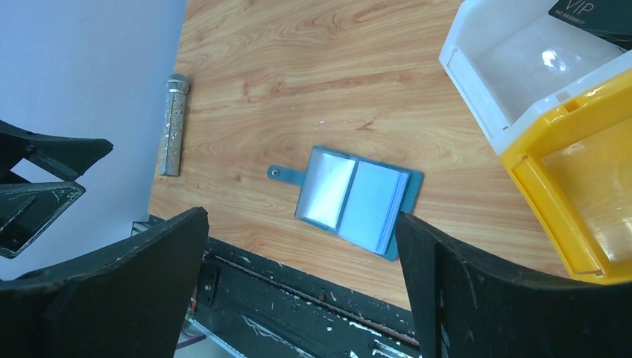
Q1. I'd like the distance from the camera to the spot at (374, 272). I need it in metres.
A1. 0.372 m

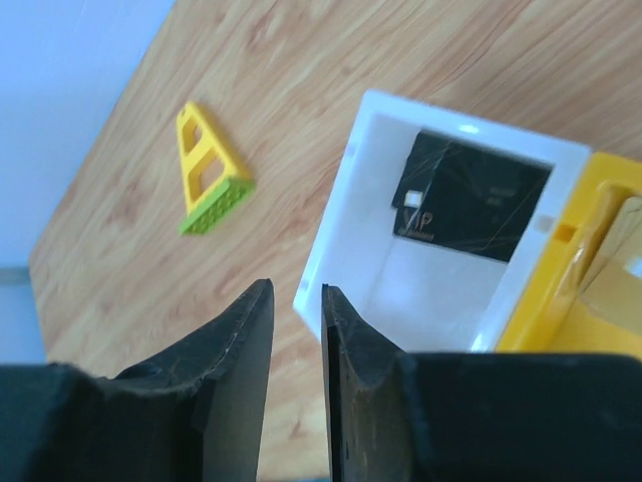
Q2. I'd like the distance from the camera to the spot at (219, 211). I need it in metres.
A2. 0.439 m

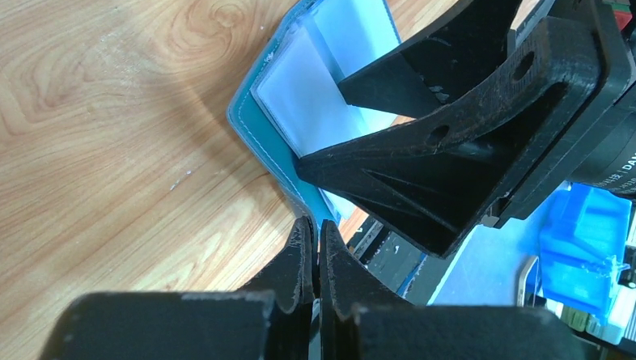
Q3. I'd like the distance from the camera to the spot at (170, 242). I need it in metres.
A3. 0.163 m

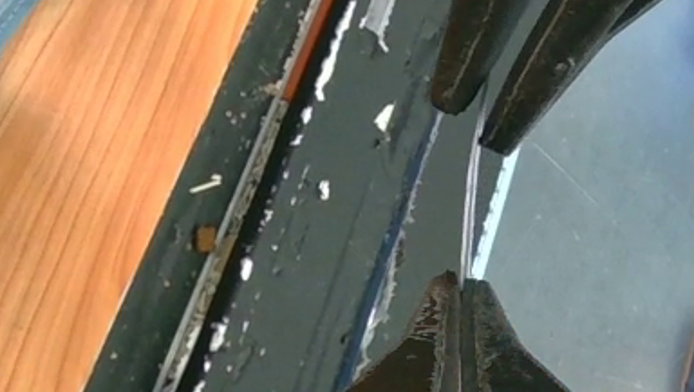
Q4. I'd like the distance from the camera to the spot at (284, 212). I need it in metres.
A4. 0.279 m

